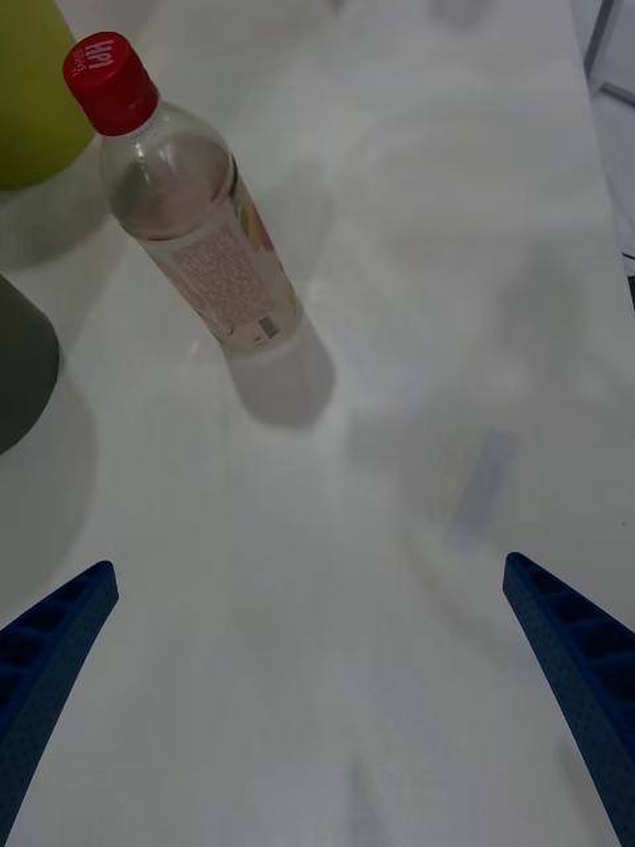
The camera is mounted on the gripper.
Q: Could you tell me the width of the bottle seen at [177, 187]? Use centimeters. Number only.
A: 6.4
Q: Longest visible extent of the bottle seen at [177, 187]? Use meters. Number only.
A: 0.198
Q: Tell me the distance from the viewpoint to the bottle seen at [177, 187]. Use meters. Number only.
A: 0.239
